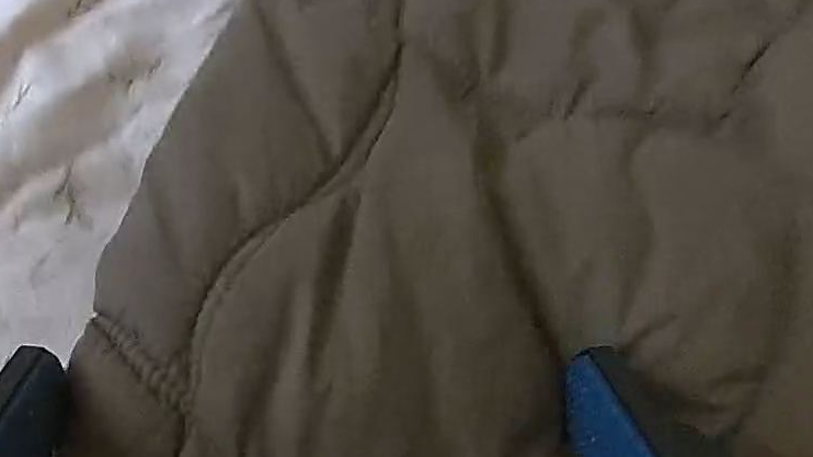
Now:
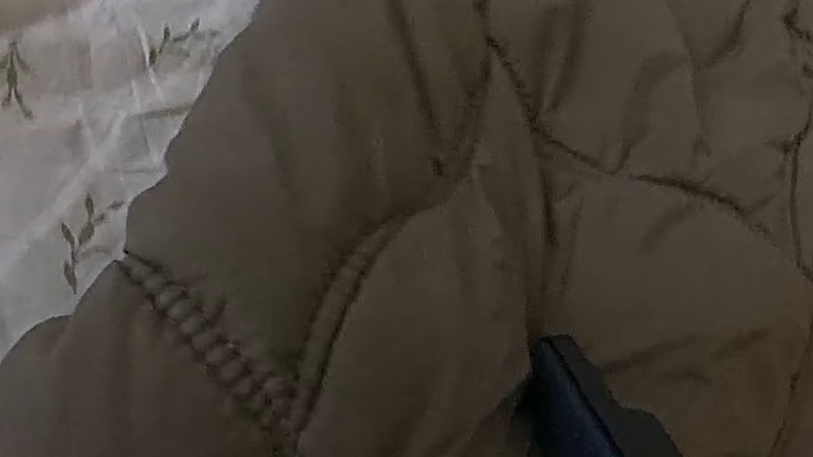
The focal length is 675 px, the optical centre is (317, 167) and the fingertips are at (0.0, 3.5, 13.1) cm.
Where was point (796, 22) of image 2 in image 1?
out of view
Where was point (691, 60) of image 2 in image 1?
[628, 11]
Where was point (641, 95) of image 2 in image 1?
[580, 49]
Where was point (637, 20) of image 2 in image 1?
out of view
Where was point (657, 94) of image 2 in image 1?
[592, 46]
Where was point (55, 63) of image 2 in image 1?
[105, 179]
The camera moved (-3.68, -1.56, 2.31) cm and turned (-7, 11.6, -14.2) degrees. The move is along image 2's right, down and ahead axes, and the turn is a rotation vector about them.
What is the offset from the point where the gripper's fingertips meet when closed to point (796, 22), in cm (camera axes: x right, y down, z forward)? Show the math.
Match in image 1: out of view, so can't triangulate
Depth ≈ 16.4 cm
Right of the camera ≈ 14.6 cm
Down from the camera ≈ -4.4 cm
From the fingertips = (right, down, depth) - fingertips = (14.6, -4.4, 16.4) - (0.0, 3.5, 13.1) = (14.6, -7.9, 3.3) cm
Would closing now pinch that exact spot? no
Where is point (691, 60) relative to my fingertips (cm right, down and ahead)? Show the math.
Match in image 1: (628, 11)
Lens distortion: too large to triangulate
Depth ≈ 15.1 cm
Right of the camera ≈ 9.5 cm
Down from the camera ≈ -2.7 cm
From the fingertips = (right, down, depth) - fingertips = (9.5, -2.7, 15.1) - (0.0, 3.5, 13.1) = (9.5, -6.2, 2.0) cm
Would closing now pinch that exact spot? no
